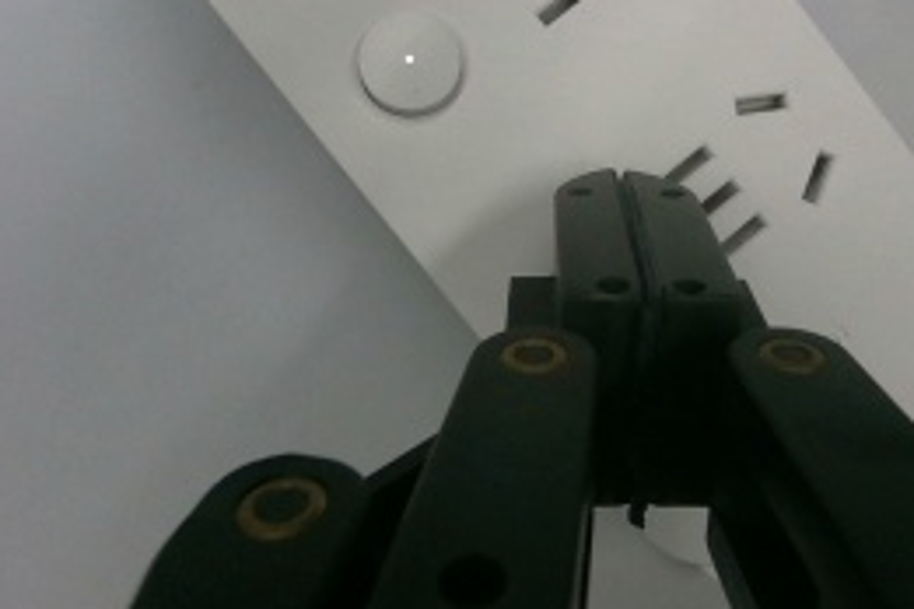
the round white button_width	0.014m
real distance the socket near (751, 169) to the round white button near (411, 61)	0.051m
